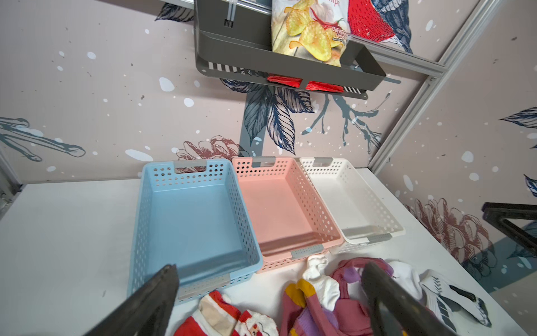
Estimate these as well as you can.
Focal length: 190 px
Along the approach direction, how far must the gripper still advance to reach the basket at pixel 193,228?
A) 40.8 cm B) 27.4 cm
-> B)
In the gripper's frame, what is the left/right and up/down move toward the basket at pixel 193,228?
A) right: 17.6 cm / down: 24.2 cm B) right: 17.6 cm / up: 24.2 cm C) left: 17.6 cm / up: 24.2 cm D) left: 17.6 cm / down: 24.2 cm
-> D)
